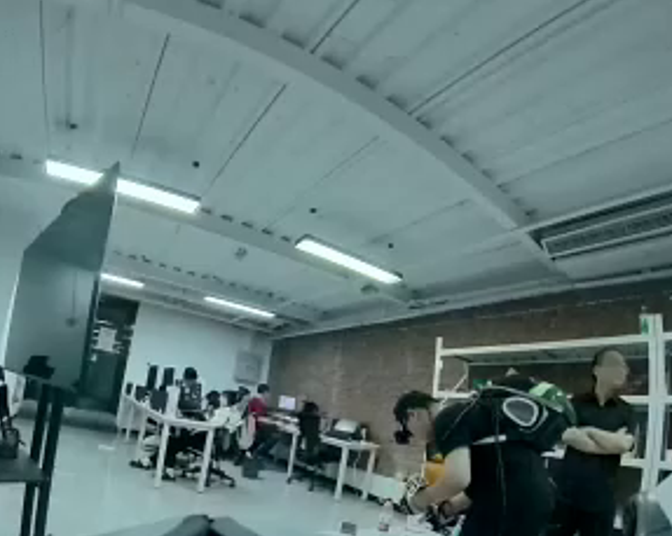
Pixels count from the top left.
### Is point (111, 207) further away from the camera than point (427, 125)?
no

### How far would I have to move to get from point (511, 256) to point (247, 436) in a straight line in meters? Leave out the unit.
3.6

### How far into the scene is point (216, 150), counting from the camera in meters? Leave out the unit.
2.7

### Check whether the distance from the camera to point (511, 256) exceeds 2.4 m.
yes

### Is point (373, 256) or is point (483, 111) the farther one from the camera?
point (373, 256)

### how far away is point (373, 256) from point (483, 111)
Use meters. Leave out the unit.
2.3

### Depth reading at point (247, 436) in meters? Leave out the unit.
3.8

